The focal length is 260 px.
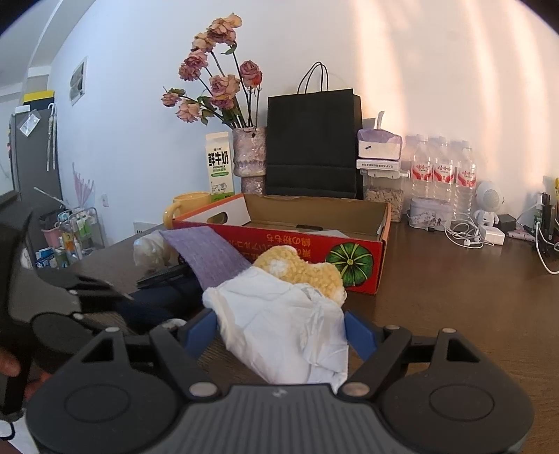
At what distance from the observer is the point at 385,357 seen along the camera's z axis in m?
0.07

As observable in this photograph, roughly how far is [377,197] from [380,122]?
0.602ft

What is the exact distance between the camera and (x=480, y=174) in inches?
21.02

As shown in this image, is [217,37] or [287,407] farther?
[217,37]

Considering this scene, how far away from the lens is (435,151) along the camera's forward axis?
56.2cm

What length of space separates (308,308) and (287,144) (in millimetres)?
624

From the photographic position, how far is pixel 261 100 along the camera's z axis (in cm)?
75.2

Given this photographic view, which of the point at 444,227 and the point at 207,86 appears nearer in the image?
the point at 444,227

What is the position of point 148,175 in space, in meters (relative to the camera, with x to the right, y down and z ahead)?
(-0.669, -0.389, 1.153)

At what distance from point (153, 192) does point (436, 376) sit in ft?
4.45

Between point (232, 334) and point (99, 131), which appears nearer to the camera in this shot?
point (232, 334)

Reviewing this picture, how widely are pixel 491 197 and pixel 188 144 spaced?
1080 mm

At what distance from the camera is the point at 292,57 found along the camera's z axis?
25.62 inches

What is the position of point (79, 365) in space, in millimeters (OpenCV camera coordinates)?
(-58, 33, 53)

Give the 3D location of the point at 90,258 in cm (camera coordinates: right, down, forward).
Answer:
(-42.2, 1.4, 46.4)

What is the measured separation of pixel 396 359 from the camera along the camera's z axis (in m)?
0.07

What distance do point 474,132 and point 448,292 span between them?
524 mm

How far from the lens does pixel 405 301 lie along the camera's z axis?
294mm

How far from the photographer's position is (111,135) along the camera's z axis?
1.22 metres

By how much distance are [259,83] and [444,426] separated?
2.161 ft

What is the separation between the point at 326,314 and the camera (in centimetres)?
12.7

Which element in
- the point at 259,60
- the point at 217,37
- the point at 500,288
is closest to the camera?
the point at 500,288

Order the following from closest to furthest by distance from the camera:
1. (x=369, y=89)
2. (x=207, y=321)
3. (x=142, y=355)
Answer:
(x=142, y=355), (x=207, y=321), (x=369, y=89)
